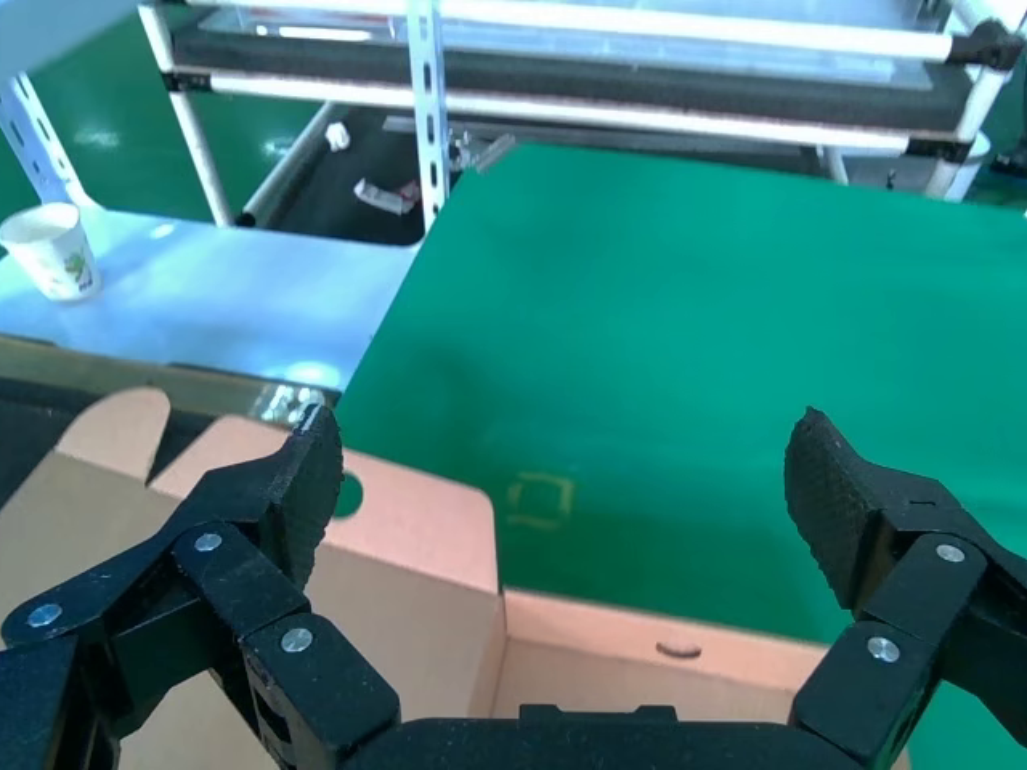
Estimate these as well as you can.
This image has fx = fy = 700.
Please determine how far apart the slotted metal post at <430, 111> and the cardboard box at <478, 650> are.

49.9 centimetres

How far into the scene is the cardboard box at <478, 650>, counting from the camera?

28.2 centimetres

